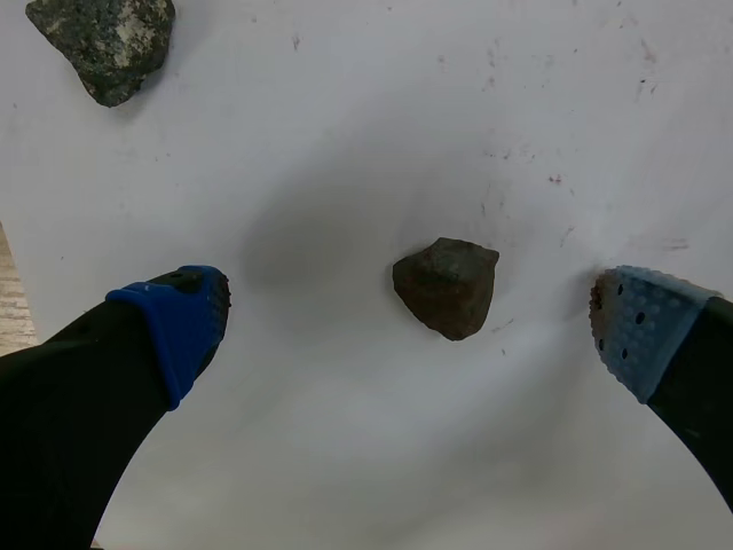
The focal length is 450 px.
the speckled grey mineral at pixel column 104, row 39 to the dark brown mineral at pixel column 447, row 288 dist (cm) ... 8.4
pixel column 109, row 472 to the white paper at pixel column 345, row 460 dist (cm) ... 8.7
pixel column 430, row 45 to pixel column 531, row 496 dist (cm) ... 14.2
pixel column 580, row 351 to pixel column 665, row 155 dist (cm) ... 5.5
